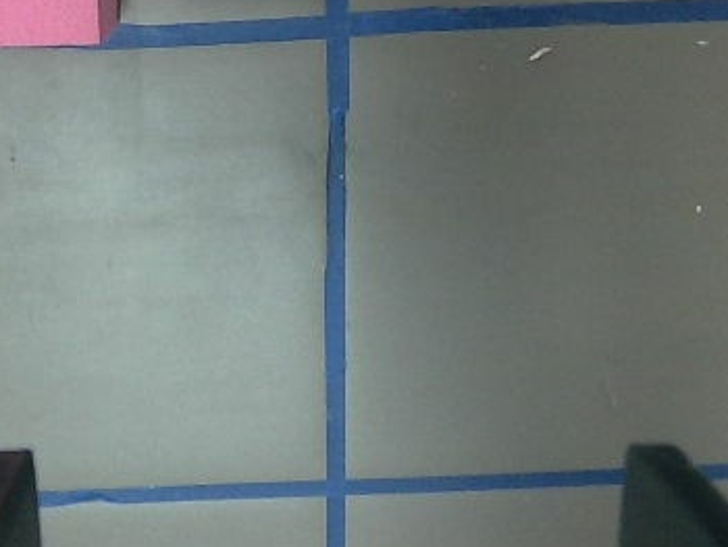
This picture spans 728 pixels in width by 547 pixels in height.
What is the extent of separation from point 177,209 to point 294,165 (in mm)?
57

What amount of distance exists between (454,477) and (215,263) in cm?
17.2

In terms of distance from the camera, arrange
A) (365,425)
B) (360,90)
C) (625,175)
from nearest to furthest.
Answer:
(360,90) → (625,175) → (365,425)

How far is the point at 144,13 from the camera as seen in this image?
403 millimetres

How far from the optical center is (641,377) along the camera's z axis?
50.6 cm

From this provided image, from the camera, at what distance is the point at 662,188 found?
466 mm

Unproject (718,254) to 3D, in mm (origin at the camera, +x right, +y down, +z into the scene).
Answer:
(168, -10, 484)

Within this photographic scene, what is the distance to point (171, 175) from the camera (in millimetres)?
433

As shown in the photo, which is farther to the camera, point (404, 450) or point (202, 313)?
point (404, 450)

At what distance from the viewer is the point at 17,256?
1.440 ft

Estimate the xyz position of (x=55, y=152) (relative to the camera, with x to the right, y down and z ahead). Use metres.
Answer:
(-0.138, -0.054, 0.422)

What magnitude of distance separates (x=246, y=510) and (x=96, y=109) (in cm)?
22.4

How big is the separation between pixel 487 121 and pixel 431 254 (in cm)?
6.8

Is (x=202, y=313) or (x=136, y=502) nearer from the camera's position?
(x=202, y=313)

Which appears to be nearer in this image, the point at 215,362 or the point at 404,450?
the point at 215,362

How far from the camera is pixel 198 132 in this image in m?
0.427

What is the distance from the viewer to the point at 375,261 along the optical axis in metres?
0.462

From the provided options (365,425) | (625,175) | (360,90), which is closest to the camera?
(360,90)

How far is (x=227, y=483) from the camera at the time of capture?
0.502 m

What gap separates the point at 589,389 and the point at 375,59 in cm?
20.2

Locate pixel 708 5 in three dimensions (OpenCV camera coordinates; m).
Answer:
(0.149, -0.117, 0.434)

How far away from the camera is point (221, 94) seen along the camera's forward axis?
421 millimetres
